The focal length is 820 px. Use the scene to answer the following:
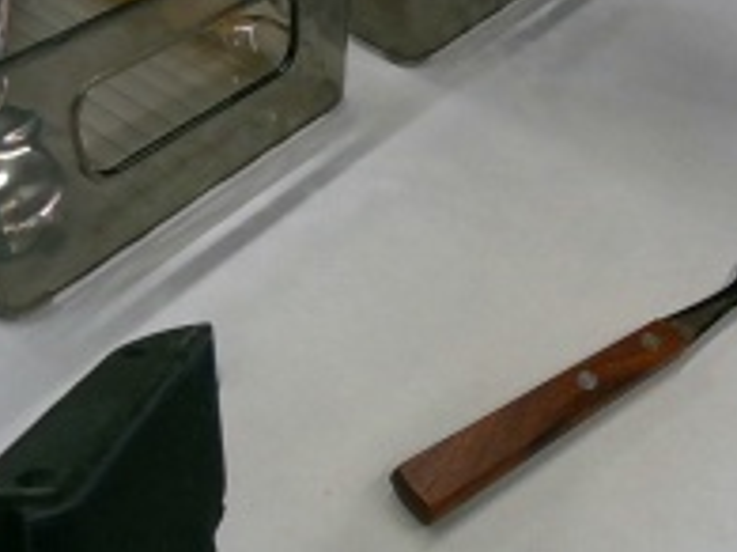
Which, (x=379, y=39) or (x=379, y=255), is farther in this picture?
(x=379, y=39)

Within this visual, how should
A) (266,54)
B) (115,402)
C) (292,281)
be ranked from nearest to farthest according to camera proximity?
(115,402), (292,281), (266,54)

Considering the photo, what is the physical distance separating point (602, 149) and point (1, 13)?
23.5 centimetres

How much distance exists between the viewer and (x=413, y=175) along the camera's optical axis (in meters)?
0.294

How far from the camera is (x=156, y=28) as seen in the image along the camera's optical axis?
222 millimetres

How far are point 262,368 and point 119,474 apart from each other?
0.160 meters

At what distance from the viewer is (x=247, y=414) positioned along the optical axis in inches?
8.79

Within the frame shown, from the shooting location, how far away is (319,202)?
28.2 cm

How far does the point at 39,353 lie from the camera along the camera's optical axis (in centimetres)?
23.3

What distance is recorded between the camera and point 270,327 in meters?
0.244

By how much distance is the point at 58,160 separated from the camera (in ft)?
0.720

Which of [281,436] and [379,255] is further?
[379,255]

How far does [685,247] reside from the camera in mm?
277

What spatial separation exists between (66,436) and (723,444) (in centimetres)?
19.7

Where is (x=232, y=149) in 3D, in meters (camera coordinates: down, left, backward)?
(-0.041, 0.044, -0.276)

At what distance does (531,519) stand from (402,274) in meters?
0.090

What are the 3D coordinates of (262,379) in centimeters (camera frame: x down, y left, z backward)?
(2.9, 2.9, -23.1)

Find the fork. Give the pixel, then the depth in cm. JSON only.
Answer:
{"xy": [633, 361], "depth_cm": 23.0}
